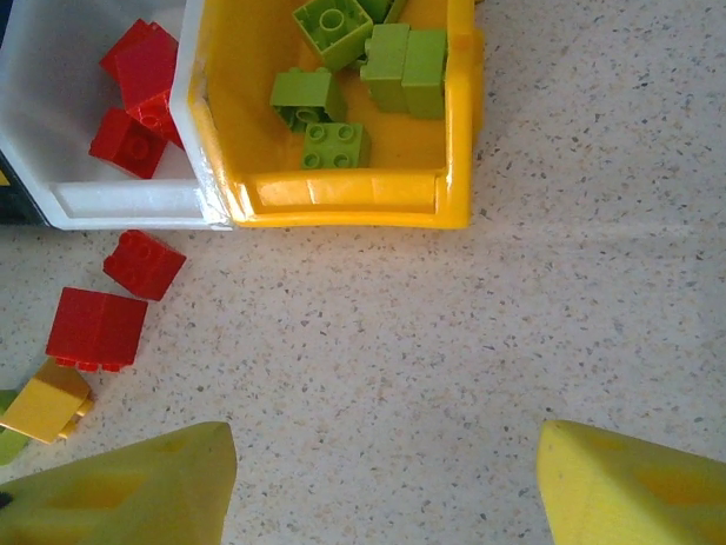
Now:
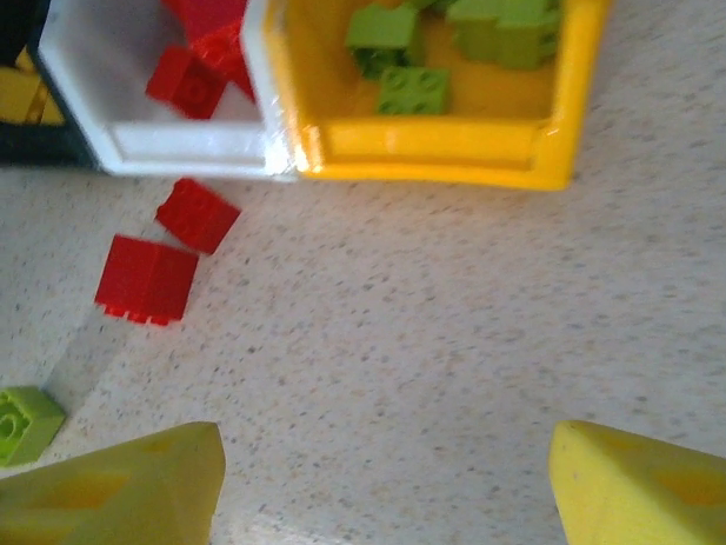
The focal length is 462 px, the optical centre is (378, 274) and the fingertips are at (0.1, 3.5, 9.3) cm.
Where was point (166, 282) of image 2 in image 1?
[116, 329]
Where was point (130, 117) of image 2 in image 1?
[73, 177]
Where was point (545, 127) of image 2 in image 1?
[443, 176]
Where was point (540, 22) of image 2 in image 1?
[439, 82]
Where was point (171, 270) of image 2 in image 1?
[121, 317]
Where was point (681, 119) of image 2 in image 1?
[568, 159]
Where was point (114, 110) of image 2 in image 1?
[59, 170]
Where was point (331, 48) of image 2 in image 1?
[257, 108]
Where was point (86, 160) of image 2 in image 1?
[32, 219]
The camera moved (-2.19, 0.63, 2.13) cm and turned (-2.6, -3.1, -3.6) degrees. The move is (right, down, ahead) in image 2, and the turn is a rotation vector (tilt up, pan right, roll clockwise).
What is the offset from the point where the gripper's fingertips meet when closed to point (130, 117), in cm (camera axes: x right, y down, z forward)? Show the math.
Match in image 1: (73, 177)
Lens distortion: small
With the camera's turn undone = (73, 177) rotated by (2.6, 3.1, 3.6) degrees = (112, 141)
Shift in y = 141 - 117 = 24 px
Pixels from centre = 141 - 274 = -133 px
Depth = (focal length · move down - pixels from centre · move ahead) / shift = (462 · 0.63 - (-133) · 2.13) / 24 = (291.06 - (-283.29)) / 24 = 574.35 / 24 = 23.9 cm
Right of the camera ≈ -13.0 cm
Down from the camera ≈ -8.2 cm
From the fingertips = (right, down, depth) - fingertips = (-13.0, -8.2, 23.9) - (0.1, 3.5, 9.3) = (-13.1, -11.7, 14.6) cm
Is that point where the fingertips would close? no
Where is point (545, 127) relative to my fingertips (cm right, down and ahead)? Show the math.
Match in image 1: (443, 176)
Lens distortion: small
With the camera's turn undone = (443, 176) rotated by (2.6, 3.1, 3.6) degrees = (476, 158)
Shift in x = 476 - 545 = -69 px
Pixels from centre = 476 - 378 = 98 px
Depth = (focal length · move right - pixels from centre · move ahead) / shift = (462 · (-2.19) - 98 · 2.13) / (-69) = (-1011.78 - 208.74) / (-69) = -1220.52 / (-69) = 17.7 cm
Right of the camera = (x - centre x) · depth / focal length = (545 - 378) · 17.7 / 462 = 6.4 cm
Down from the camera = (y - centre y) · depth / focal length = (127 - 274) · 17.7 / 462 = -5.6 cm
From the fingertips = (right, down, depth) - fingertips = (6.4, -5.6, 17.7) - (0.1, 3.5, 9.3) = (6.3, -9.1, 8.4) cm
Is that point where the fingertips would close? no
